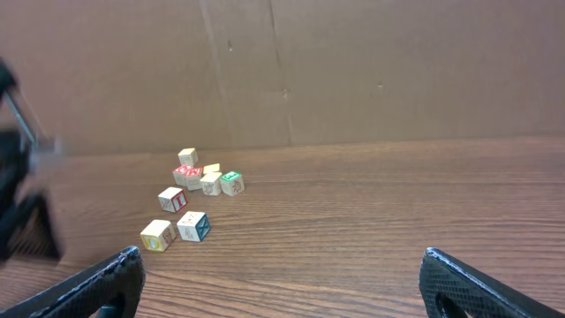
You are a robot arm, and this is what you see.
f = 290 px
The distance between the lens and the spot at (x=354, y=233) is 369 millimeters.
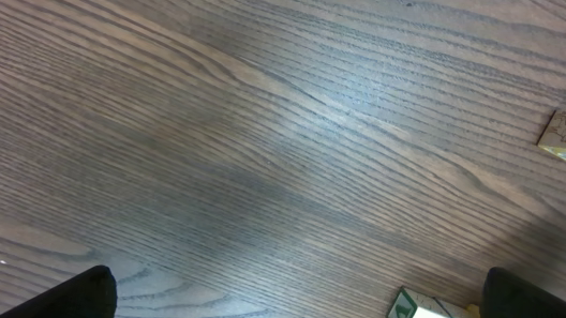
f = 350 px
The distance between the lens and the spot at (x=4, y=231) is 241 millimeters.
